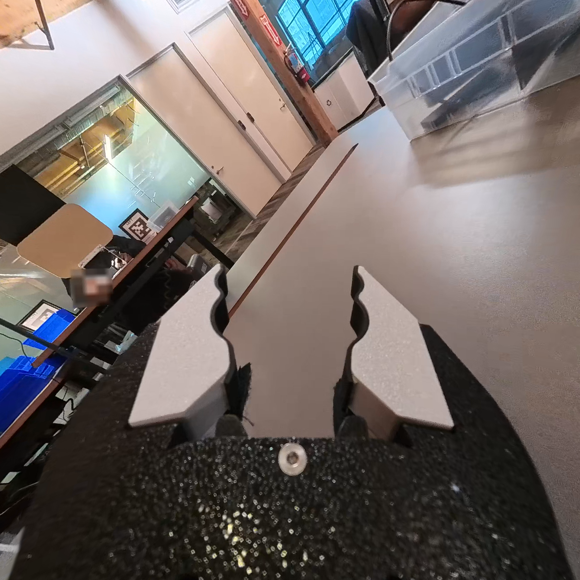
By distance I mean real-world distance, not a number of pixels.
Operator: How far is the spot at (35,248) to the spot at (574,131)?
Robot: My estimate is 1709 mm.
Operator: I want to know how far the spot at (306,445) is from the spot at (565,317).
Robot: ~148 mm
Operator: how about the spot at (331,385), is it farther than 81 mm from the camera
Robot: Yes.
Operator: Can you tell if the spot at (574,131) is closer to the camera than the spot at (368,99)?
Robot: Yes.
Operator: Find the depth of the spot at (223,8).
Robot: 3720 mm, roughly.
Operator: camera to the spot at (306,445) longer than camera to the spot at (565,317)?
Robot: No.
